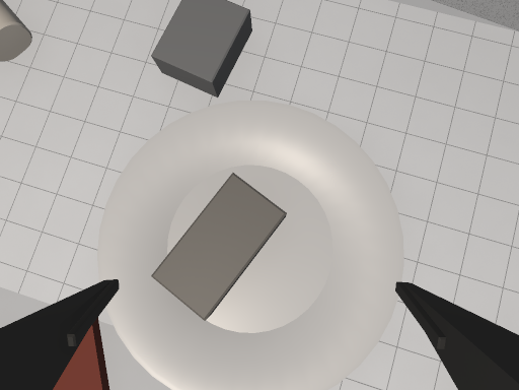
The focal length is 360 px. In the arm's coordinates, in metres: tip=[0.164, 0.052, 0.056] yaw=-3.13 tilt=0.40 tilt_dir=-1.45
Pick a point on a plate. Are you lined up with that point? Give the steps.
Plate: at (291, 284)
Going straight down, the gripper lands at: (264, 270)
Error right in the picture ~ 0.017 m
Error up in the picture ~ -0.008 m
Picture right, in the arm's axes = (cos(yaw), sin(yaw)) = (cos(-3.13), sin(-3.13)) = (-1.000, -0.012)
Picture up, in the arm's axes = (-sin(yaw), cos(yaw)) = (0.012, -1.000)
Move = error right * picture right + error up * picture up = 0.017 * (-1.000, -0.012) + (-0.008) * (0.012, -1.000) = (-0.017, 0.008) m
Target = tip + move = (0.164, 0.052) + (-0.017, 0.008) = (0.147, 0.060) m
Distance to move = sqrt((-0.017)**2 + 0.008**2) = 0.019 m
Lined up (within 0.02 m)? 0.019 < 0.02, so yes
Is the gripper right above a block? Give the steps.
Block: at (219, 246)
Going straight down, the gripper lands at: (264, 270)
Error right in the picture ~ -0.024 m
Error up in the picture ~ 0.014 m
Picture right, in the arm's axes = (cos(yaw), sin(yaw)) = (cos(-3.13), sin(-3.13)) = (-1.000, -0.012)
Picture up, in the arm's axes = (-sin(yaw), cos(yaw)) = (0.012, -1.000)
Move = error right * picture right + error up * picture up = -0.024 * (-1.000, -0.012) + 0.014 * (0.012, -1.000) = (0.024, -0.014) m
Target = tip + move = (0.164, 0.052) + (0.024, -0.014) = (0.188, 0.038) m
Distance to move = sqrt(0.024**2 + (-0.014)**2) = 0.028 m
Lined up (within 0.02 m)? 0.028 >= 0.02, so no
